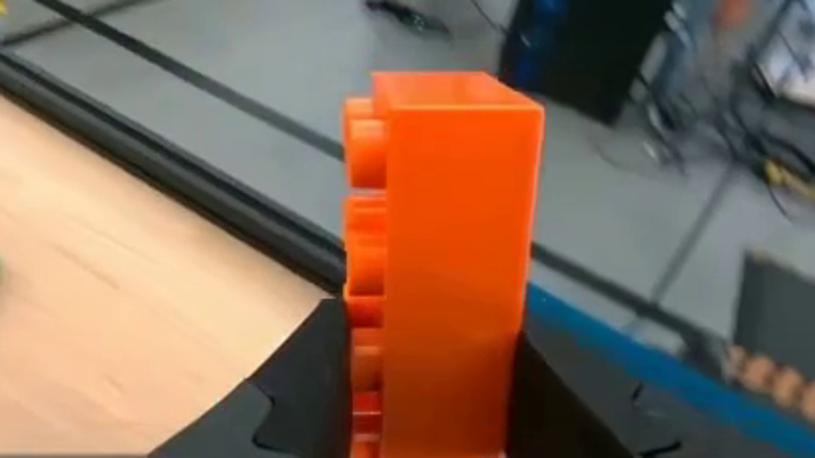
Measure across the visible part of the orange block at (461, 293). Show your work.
Physical size ≈ 2.6 cm
Endpoints: (345, 293), (525, 293)
Apparent size = 525 - 345 = 180 px
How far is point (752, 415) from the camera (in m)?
0.227
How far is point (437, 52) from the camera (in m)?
2.438
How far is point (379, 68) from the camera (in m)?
2.266
